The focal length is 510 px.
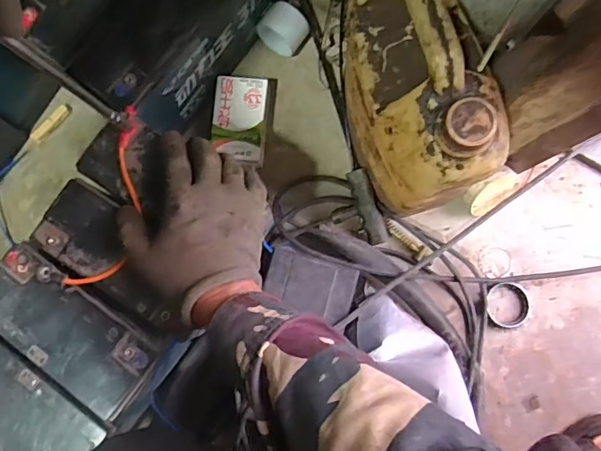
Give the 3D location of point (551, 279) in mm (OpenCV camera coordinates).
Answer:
(317, 68, 643)

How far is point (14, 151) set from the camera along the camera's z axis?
646 millimetres

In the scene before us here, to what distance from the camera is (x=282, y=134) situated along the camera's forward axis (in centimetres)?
66.4

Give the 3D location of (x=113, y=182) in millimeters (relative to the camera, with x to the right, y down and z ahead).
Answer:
(-179, -41, 481)

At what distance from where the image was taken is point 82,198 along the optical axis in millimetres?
481

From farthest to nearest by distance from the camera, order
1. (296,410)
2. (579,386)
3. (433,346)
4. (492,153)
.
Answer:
1. (579,386)
2. (433,346)
3. (492,153)
4. (296,410)

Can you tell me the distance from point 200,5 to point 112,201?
0.703 feet

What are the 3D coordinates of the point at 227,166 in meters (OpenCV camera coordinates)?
(-0.068, -0.055, 0.467)

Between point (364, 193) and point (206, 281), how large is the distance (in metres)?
0.265

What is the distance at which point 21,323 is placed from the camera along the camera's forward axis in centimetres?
46.3

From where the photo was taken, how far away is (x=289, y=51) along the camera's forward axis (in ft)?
2.107

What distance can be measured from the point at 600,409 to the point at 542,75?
0.429 m

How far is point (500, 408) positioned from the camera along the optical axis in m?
0.625

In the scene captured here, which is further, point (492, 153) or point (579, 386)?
point (579, 386)

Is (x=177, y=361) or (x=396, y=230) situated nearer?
(x=177, y=361)

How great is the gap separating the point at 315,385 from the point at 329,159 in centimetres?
38.3

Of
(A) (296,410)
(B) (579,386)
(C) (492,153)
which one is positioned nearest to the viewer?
(A) (296,410)

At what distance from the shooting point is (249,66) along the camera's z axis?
0.671 meters

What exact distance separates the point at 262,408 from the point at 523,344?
40.9cm

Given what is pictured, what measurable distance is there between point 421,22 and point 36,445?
484mm

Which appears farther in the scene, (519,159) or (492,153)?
(519,159)

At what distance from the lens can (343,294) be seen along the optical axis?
1.888 feet

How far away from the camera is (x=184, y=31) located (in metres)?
0.508
